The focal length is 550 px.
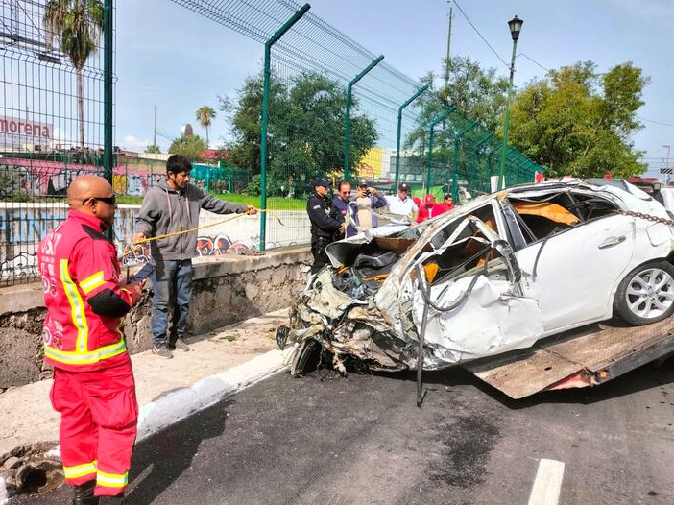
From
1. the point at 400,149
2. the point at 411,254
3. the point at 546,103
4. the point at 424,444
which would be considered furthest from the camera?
the point at 546,103

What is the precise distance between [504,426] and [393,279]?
4.77 ft

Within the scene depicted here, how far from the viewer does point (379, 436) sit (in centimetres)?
408

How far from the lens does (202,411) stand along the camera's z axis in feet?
14.8

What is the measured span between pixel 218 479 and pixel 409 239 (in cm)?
333

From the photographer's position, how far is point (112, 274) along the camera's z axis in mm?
2772

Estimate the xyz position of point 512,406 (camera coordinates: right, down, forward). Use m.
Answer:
(1.47, 1.29, 4.66)

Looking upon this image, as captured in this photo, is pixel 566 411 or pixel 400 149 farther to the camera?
pixel 400 149

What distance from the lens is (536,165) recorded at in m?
26.0

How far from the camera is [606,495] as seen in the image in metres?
3.25

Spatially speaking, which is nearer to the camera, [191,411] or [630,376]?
[191,411]

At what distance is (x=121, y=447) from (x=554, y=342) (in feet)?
13.1

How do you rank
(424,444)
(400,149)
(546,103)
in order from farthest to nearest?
(546,103) > (400,149) > (424,444)

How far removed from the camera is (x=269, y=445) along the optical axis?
3.88m

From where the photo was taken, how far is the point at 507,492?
330 cm

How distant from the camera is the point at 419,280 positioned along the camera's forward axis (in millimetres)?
4689

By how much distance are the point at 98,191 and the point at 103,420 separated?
46.0 inches

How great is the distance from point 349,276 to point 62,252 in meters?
3.14

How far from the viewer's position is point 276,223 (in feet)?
26.8

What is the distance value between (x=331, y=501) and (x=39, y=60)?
4290 mm

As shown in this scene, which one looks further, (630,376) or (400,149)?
(400,149)

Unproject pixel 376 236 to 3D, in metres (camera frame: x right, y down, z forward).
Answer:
(0.43, -0.17, 5.96)

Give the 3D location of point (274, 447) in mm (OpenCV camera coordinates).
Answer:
(-442, 1370, 3856)
